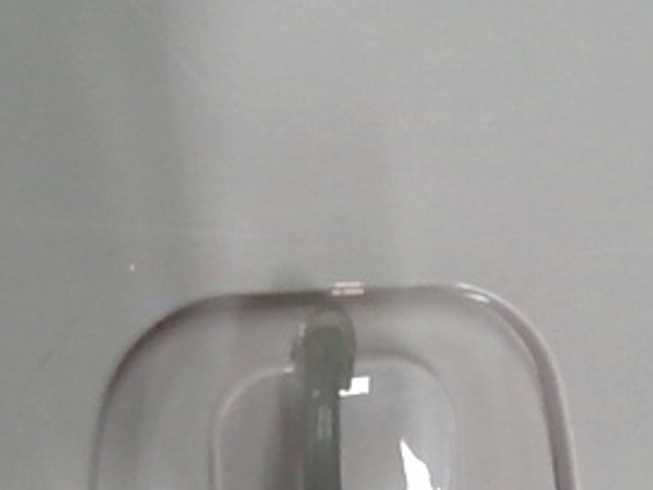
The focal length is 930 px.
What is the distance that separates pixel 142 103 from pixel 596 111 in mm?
91

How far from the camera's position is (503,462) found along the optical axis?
19.0 centimetres

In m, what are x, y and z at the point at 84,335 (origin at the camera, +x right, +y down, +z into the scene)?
(-0.047, 0.018, 0.182)

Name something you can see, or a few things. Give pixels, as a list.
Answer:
- clear handle (321, 457)

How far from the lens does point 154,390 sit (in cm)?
18.6

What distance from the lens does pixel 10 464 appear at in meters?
0.178

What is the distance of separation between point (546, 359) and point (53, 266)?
0.329 ft

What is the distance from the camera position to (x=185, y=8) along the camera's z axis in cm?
18.3

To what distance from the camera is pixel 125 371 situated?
185mm

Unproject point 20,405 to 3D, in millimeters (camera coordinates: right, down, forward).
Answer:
(-59, 31, 179)

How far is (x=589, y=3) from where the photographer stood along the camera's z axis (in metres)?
0.191

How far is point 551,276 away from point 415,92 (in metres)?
0.047

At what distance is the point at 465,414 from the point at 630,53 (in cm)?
8.2

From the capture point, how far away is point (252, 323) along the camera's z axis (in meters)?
0.187

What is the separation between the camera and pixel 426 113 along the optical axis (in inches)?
7.39
